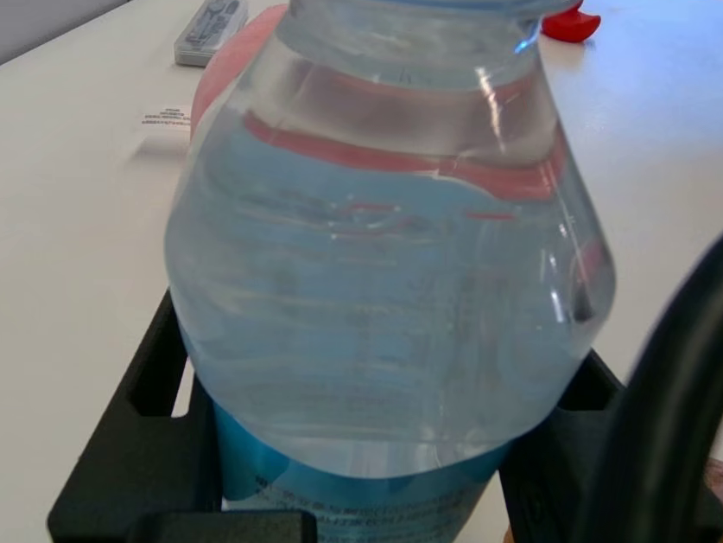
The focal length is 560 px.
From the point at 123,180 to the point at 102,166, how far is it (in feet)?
0.060

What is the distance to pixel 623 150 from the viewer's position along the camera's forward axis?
1.230ft

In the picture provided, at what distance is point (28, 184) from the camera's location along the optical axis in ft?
0.873

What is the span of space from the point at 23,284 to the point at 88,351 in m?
0.050

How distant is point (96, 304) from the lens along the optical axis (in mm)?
216

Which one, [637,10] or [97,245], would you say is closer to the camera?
[97,245]

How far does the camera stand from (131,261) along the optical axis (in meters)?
0.237

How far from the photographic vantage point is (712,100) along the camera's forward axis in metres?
0.457

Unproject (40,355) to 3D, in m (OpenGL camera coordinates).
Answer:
(-0.118, -0.031, -0.194)

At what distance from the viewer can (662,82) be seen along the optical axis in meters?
0.474

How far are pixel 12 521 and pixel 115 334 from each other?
0.241 feet

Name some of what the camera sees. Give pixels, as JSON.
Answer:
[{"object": "soda water", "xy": [387, 276]}]

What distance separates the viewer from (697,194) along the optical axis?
34.5 centimetres

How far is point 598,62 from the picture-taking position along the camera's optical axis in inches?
19.37

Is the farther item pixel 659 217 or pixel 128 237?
pixel 659 217

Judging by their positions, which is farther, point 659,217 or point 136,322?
point 659,217

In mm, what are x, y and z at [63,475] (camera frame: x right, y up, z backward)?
(-92, -63, -164)

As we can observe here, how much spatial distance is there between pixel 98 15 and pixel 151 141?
0.223 metres
